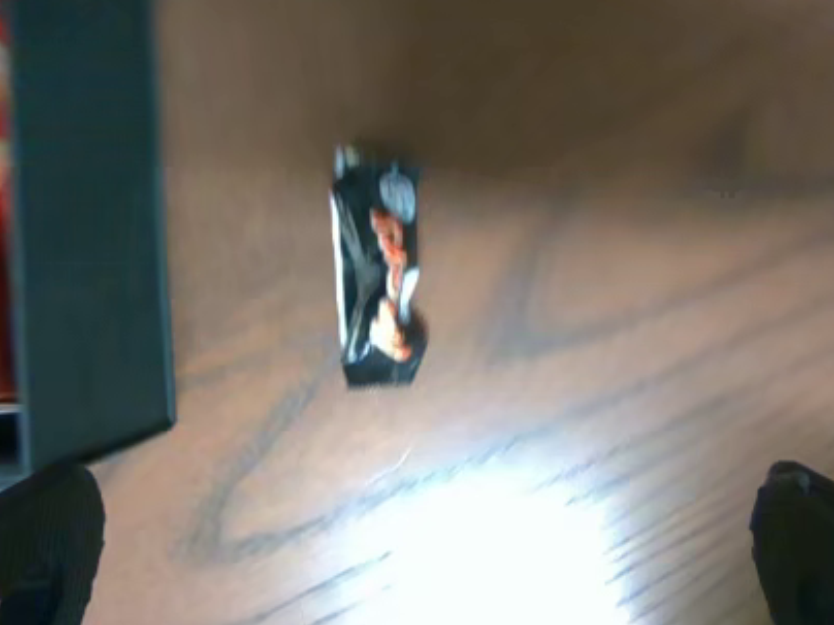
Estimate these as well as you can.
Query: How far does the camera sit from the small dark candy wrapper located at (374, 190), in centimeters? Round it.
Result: Approximately 23 cm
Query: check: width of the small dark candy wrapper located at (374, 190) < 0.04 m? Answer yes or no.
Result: Yes
